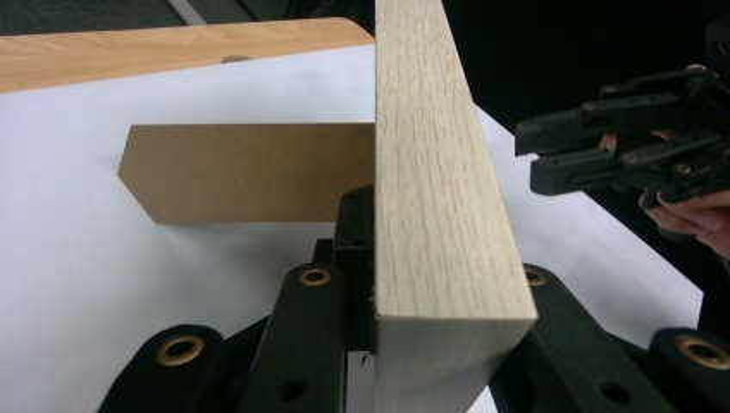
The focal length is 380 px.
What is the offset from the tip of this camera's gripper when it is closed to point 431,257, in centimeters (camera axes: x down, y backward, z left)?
(0.1, 5.4, -0.1)

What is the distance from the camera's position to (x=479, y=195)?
0.229 ft

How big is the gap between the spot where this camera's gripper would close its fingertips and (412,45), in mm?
60

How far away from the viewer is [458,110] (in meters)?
0.090

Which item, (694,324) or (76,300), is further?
(694,324)

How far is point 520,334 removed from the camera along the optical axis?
57 mm

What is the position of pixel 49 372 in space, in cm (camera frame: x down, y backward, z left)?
(7.8, -17.4, 14.8)

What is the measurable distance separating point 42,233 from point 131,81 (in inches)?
6.13

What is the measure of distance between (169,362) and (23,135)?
28.0 cm

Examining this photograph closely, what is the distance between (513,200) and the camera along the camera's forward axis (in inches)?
15.90

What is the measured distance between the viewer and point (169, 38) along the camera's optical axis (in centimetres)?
39.4

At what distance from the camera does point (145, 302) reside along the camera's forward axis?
8.18 inches

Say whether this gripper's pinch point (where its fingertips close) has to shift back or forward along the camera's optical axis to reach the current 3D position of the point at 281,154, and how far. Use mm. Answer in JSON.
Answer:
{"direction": "forward", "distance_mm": 94}

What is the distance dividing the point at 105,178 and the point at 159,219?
0.051 metres

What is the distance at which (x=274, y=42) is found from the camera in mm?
467

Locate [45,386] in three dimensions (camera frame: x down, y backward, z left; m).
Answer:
(0.082, -0.171, 0.147)

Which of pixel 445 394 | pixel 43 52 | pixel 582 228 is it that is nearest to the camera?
pixel 445 394

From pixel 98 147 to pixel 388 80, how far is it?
0.822ft

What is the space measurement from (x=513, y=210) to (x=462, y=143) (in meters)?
0.341

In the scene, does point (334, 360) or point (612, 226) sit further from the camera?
point (612, 226)

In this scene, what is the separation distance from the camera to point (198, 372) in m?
0.054

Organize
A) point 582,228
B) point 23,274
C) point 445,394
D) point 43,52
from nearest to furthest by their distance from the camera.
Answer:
point 445,394, point 23,274, point 43,52, point 582,228

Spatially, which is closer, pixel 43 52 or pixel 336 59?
pixel 43 52

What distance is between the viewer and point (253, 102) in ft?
1.148

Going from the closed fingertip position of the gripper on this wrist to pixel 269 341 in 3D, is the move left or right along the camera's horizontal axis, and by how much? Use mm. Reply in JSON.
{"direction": "left", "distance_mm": 25}

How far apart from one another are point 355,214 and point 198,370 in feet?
0.171

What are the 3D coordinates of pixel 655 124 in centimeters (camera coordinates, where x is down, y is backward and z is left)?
(-5.0, -22.5, -17.6)
